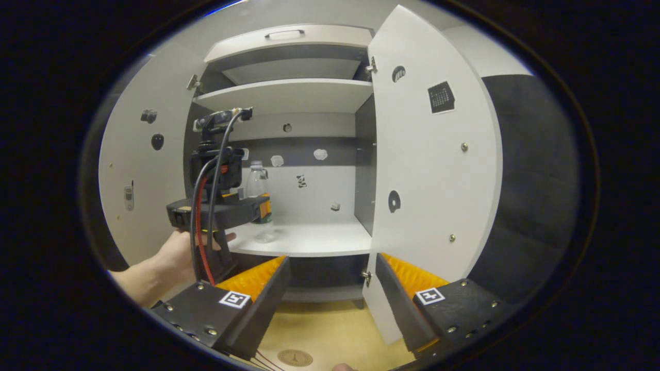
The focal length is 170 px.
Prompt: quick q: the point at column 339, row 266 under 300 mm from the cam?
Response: no

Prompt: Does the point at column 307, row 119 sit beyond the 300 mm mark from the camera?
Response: yes

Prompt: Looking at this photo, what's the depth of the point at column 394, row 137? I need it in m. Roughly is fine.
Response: 0.26 m

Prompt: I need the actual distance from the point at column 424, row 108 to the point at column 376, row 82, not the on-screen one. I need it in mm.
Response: 205 mm

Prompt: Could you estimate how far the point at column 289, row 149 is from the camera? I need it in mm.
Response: 580 mm

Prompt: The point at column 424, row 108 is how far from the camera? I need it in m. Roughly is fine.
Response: 0.16 m

